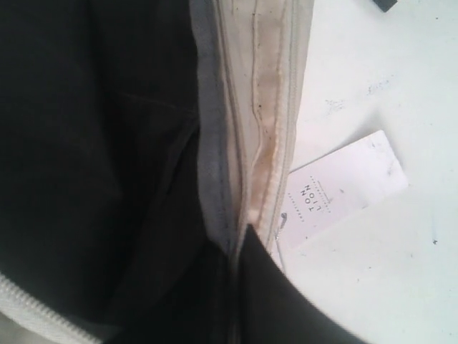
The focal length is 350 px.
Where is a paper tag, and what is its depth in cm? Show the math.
Pixel: (343, 189)
Edges: (315, 159), (346, 215)
Size in pixels = √((346 - 315)² + (215 - 159)²) = 64 px
Actual size ≈ 4.7 cm
Depth = focal length × actual size / size in pixels = 350 × 4.7 / 64 = 25.7 cm
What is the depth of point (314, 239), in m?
0.254
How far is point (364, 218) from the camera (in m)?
0.264
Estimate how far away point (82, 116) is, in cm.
23.5
